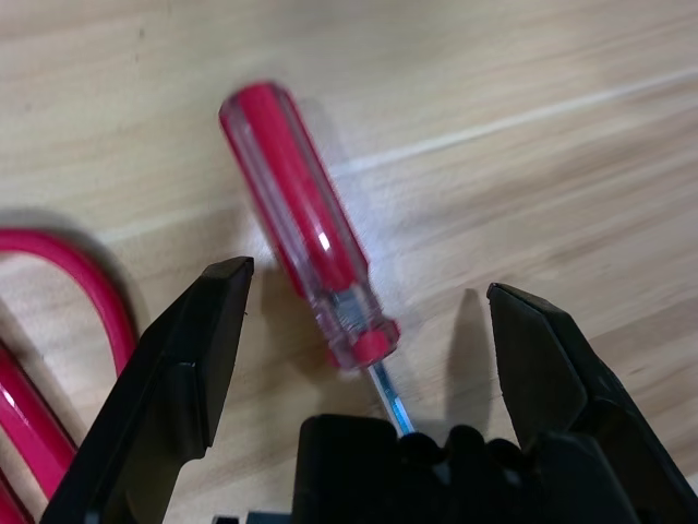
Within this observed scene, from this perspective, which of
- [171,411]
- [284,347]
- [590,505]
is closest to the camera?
[590,505]

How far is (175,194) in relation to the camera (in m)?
0.135

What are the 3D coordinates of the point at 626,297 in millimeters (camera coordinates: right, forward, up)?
(92, 140, -11)

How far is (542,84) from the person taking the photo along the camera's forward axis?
146 millimetres

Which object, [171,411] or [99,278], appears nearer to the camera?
[171,411]

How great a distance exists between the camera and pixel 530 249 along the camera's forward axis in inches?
5.50

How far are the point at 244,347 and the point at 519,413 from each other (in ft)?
0.256

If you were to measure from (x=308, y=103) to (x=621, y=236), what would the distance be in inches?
4.44

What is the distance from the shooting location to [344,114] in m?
0.141

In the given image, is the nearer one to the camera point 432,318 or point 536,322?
point 536,322

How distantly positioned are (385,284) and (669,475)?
0.276ft

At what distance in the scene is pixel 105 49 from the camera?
0.137 meters

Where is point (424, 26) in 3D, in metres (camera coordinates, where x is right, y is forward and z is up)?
(0.027, 0.145, 0.081)

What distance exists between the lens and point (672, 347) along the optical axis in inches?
5.49

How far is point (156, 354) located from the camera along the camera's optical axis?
0.256 ft

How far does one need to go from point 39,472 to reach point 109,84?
0.116 m

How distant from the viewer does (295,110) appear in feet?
0.394
